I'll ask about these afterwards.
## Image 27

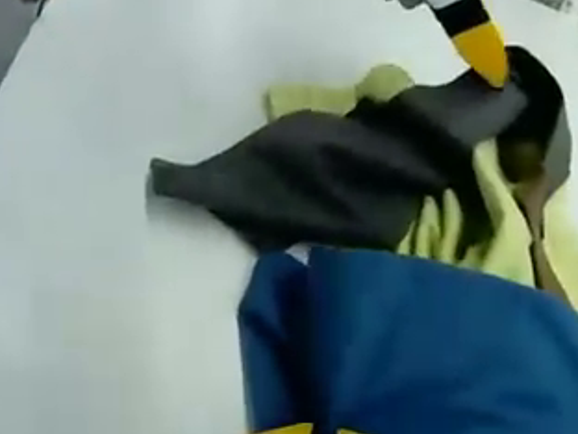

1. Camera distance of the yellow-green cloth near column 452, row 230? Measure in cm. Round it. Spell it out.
eighteen centimetres
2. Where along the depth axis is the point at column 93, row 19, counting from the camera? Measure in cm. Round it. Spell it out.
thirty-two centimetres
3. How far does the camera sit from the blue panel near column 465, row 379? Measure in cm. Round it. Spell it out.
eleven centimetres
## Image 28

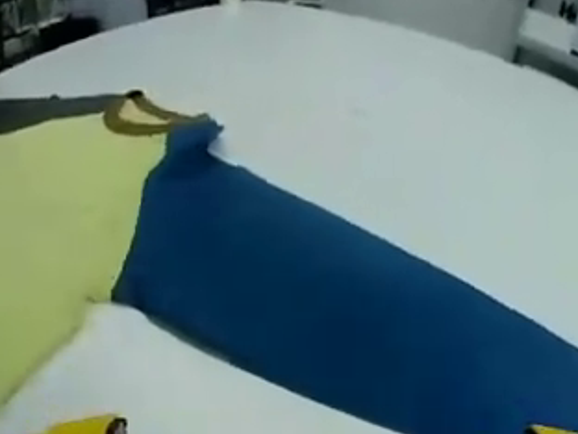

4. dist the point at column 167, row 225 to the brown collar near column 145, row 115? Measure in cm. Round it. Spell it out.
nineteen centimetres
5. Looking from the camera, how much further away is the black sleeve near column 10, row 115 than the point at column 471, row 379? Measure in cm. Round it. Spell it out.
twenty-four centimetres
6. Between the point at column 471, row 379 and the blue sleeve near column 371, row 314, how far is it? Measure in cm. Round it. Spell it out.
six centimetres
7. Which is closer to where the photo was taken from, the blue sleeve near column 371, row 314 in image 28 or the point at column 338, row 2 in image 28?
the blue sleeve near column 371, row 314 in image 28
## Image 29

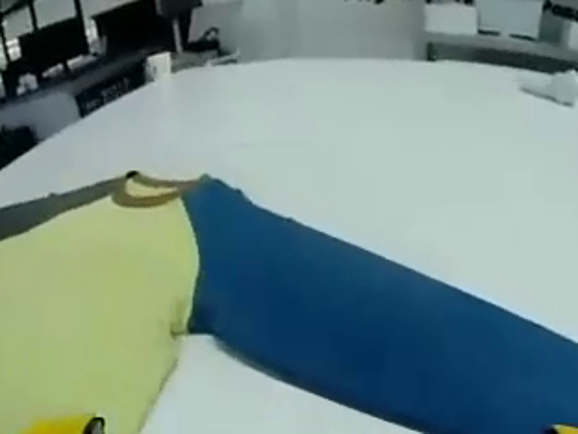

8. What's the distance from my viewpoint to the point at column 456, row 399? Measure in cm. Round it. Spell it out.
nineteen centimetres
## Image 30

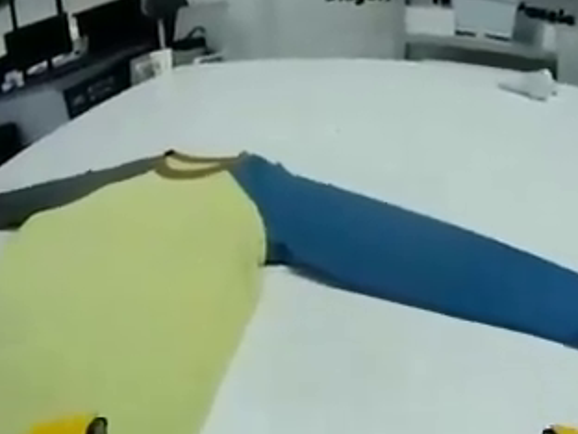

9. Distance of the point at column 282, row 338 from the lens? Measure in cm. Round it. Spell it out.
twenty-six centimetres
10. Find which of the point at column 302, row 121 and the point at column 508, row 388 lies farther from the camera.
the point at column 302, row 121
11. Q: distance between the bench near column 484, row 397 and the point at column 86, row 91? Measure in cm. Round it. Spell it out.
two hundred fifty-six centimetres
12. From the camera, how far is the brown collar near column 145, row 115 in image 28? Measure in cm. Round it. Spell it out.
thirty-eight centimetres
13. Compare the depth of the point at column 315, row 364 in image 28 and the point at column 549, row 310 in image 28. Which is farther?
the point at column 549, row 310 in image 28
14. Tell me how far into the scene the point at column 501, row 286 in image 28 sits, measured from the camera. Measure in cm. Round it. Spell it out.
twenty-three centimetres
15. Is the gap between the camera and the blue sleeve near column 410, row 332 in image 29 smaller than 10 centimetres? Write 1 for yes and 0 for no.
0
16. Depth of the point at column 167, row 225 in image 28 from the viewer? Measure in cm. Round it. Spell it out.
twenty-five centimetres
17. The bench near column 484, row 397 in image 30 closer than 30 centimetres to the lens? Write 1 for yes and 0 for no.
1
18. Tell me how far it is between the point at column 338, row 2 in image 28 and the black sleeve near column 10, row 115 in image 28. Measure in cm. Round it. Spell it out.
two hundred thirty-four centimetres
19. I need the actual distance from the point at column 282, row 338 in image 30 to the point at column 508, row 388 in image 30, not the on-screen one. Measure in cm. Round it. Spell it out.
sixteen centimetres
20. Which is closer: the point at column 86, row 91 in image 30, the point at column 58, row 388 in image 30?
the point at column 58, row 388 in image 30
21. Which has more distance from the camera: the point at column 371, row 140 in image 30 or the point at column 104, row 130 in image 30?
the point at column 104, row 130 in image 30
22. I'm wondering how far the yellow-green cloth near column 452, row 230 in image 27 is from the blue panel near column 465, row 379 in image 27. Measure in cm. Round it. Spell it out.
nine centimetres
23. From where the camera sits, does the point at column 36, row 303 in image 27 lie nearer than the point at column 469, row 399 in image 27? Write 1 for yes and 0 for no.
0
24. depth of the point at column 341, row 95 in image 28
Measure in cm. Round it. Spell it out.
forty-five centimetres
